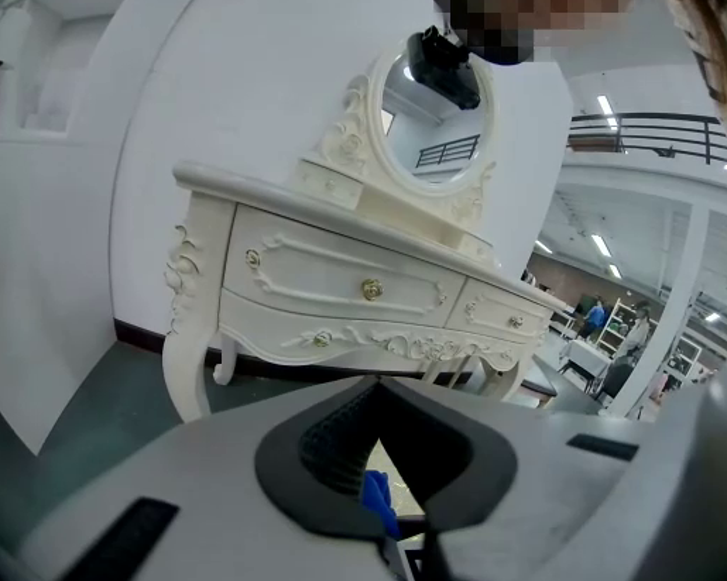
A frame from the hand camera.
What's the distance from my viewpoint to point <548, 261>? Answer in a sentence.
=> That's 4709 millimeters.
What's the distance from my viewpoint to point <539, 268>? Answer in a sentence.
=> That's 4899 millimeters.
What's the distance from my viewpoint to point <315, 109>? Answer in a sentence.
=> That's 502 millimeters.
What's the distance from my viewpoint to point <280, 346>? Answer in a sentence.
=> That's 302 millimeters.
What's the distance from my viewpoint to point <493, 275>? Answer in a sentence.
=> That's 378 millimeters.
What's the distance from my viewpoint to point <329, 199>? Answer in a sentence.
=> That's 500 millimeters.
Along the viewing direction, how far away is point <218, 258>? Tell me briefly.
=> Estimated at 249 millimeters.
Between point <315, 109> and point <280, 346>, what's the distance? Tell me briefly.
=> About 647 millimeters apart.
